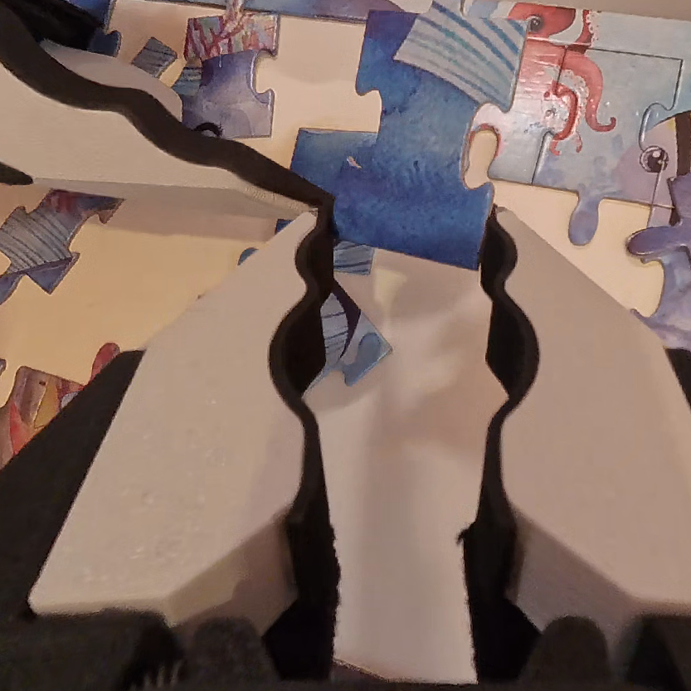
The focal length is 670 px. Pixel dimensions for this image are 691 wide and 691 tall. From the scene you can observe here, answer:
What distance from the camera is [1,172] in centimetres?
14.4

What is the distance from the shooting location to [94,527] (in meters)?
0.074

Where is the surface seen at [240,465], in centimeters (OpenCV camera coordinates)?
(-1.1, 1.3, 7.9)

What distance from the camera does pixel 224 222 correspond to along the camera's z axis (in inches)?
8.71

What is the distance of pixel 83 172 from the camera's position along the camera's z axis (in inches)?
5.63

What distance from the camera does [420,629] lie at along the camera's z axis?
0.601ft

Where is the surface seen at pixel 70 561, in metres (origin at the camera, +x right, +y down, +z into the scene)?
(-0.026, 0.021, 0.071)

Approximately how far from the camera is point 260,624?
0.078m

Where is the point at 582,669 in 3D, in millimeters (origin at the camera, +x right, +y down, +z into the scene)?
(21, 27, 59)

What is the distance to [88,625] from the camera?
66 mm

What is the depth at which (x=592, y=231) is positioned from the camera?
0.184 m

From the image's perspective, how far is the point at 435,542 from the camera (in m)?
0.185
